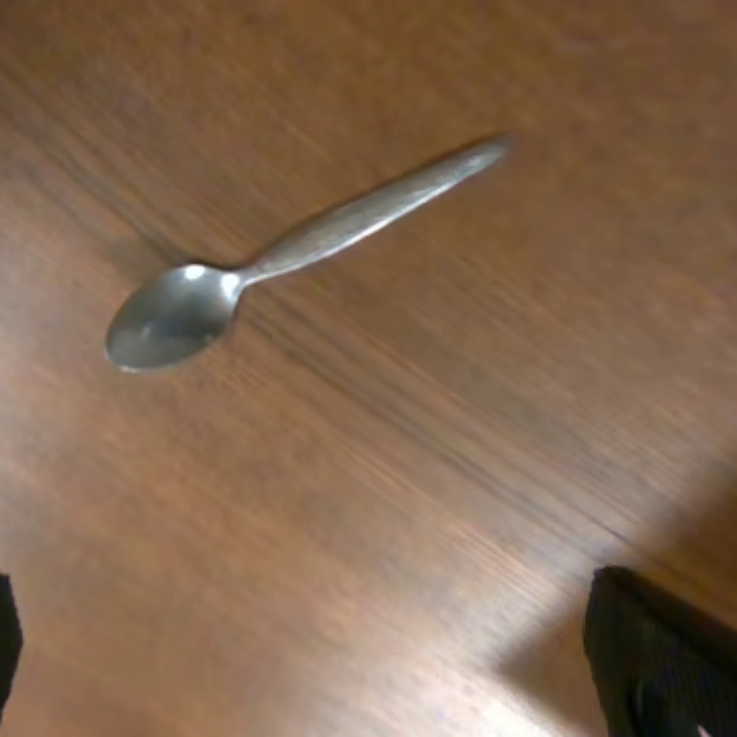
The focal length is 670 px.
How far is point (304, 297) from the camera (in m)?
0.212
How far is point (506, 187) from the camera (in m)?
0.189
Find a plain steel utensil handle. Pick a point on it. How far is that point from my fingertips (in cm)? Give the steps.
Where the fingertips would meet: pixel (302, 605), depth: about 9.5 cm
Plain steel utensil handle: pixel (338, 228), depth: about 20.1 cm
Ahead = object depth - fingertip depth = 20.1 - 9.5 = 10.6 cm
Right of the fingertips: about 1.0 cm
Down from the fingertips: about -7.7 cm
Distance = sqrt(ahead^2 + right^2 + down^2) = sqrt(10.6^2 + 1.0^2 + (-7.7)^2) = 13.1 cm
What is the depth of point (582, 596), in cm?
23.3
